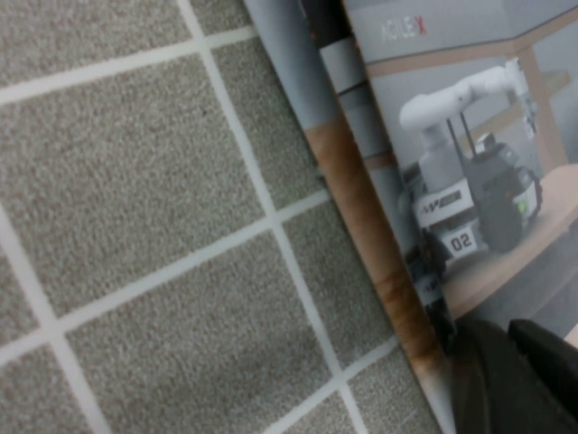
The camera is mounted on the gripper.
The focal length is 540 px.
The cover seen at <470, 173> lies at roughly 14.5 cm from the camera.
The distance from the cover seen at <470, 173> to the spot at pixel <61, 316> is 10.6 cm.
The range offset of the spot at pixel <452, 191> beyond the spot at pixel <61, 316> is 5.0 cm.
